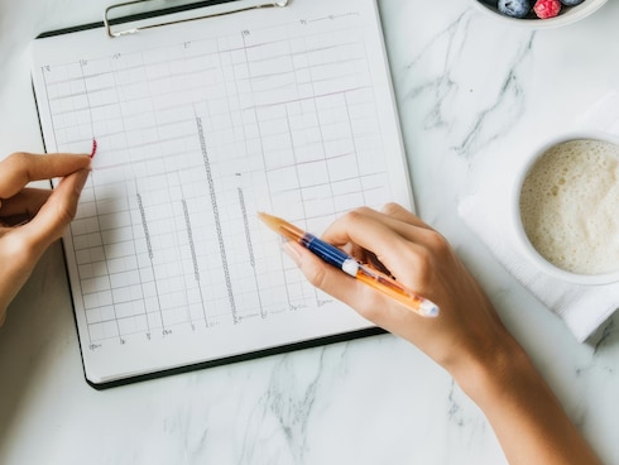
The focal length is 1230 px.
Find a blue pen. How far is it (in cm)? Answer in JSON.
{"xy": [351, 265], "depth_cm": 74.3}
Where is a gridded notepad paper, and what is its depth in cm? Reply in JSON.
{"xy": [215, 173], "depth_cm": 82.4}
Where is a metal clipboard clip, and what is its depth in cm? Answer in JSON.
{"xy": [195, 1], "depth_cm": 83.0}
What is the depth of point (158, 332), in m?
0.824
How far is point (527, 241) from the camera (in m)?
0.763
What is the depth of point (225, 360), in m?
0.827
